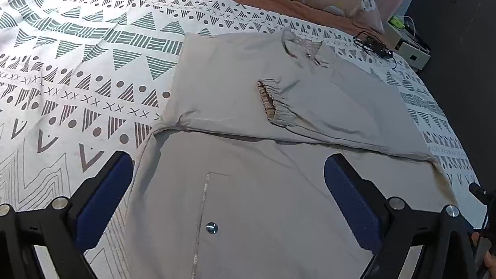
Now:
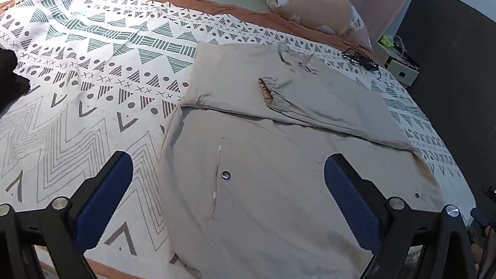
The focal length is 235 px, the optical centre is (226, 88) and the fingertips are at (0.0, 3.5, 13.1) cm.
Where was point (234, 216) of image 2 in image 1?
out of view
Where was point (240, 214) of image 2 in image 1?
out of view
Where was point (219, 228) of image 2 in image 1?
out of view
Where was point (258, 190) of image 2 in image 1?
[251, 244]
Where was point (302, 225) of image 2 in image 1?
out of view
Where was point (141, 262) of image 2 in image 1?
out of view
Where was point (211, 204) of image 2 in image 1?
[191, 271]
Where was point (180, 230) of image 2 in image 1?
out of view
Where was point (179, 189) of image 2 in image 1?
[150, 253]
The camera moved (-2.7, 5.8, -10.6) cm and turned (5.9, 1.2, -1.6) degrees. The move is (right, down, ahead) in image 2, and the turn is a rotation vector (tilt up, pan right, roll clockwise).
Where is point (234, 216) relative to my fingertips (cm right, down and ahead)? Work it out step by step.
Match in image 1: out of view, so can't triangulate
Depth by eye ≈ 26.5 cm
Right of the camera ≈ 1.0 cm
Down from the camera ≈ 16.2 cm
From the fingertips = (right, down, depth) - fingertips = (1.0, 16.2, 26.5) - (0.0, 3.5, 13.1) = (1.0, 12.7, 13.4) cm
Would closing now pinch that exact spot? no
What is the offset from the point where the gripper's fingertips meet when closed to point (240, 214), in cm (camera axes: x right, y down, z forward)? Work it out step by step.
Match in image 1: out of view, so can't triangulate
Depth by eye ≈ 27.0 cm
Right of the camera ≈ 1.8 cm
Down from the camera ≈ 16.3 cm
From the fingertips = (right, down, depth) - fingertips = (1.8, 16.3, 27.0) - (0.0, 3.5, 13.1) = (1.8, 12.8, 13.9) cm
Would closing now pinch that exact spot? no
